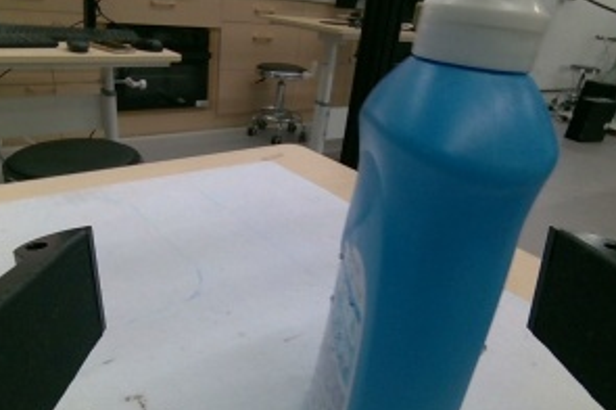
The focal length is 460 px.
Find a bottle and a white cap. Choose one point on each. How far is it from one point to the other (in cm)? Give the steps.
Bottle: at (458, 145), depth ≈ 10.8 cm
White cap: at (483, 19), depth ≈ 10.9 cm
Gap across the image ≈ 3.1 cm
Depth gap = 10.9 − 10.8 = 0.1 cm
Straight-line distance = √(gap across the image² + depth gap²) = √(3.1² + 0.1²) = 3.1 cm
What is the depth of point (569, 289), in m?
0.088
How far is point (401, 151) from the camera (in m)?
0.118
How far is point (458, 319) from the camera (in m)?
0.127
